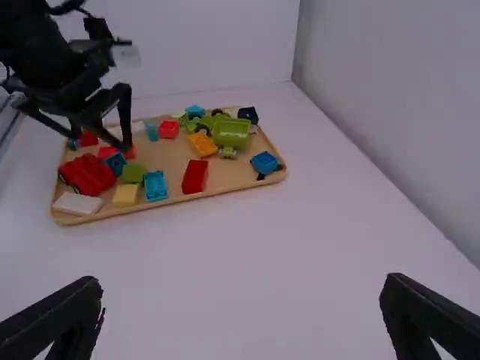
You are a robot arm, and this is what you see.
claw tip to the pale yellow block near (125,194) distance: 15 inches.
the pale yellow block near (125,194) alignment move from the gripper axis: Left: 7 inches, down: 5 inches.
